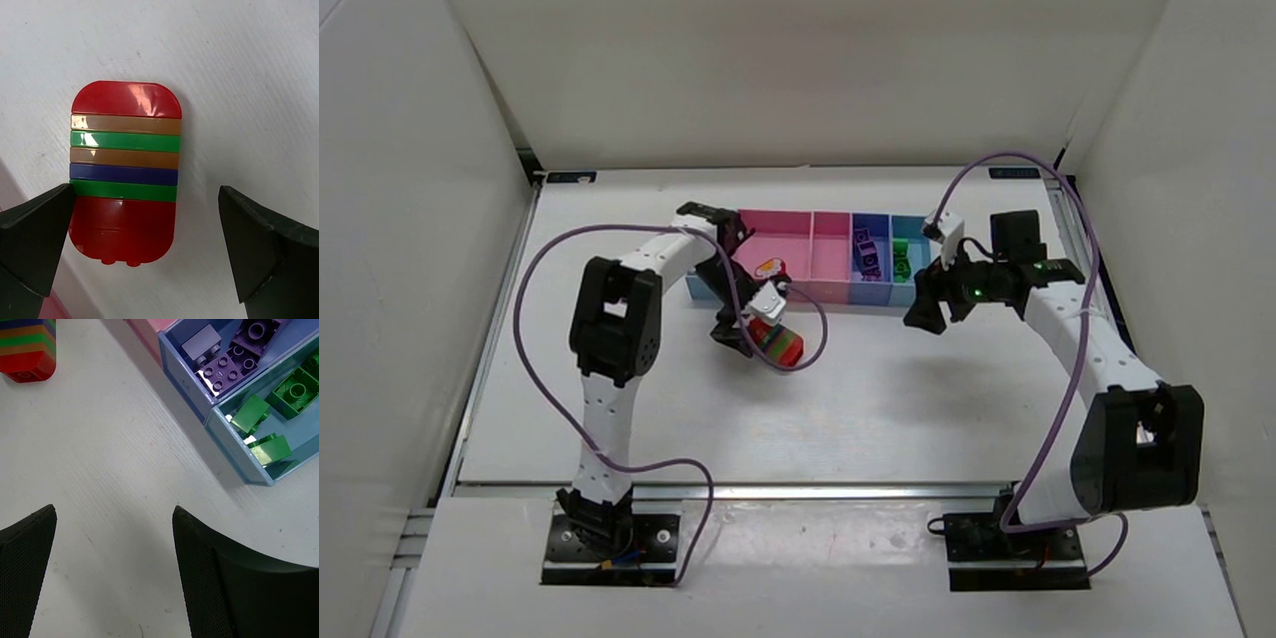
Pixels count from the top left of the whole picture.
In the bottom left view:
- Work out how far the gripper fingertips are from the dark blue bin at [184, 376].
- 0.139 m
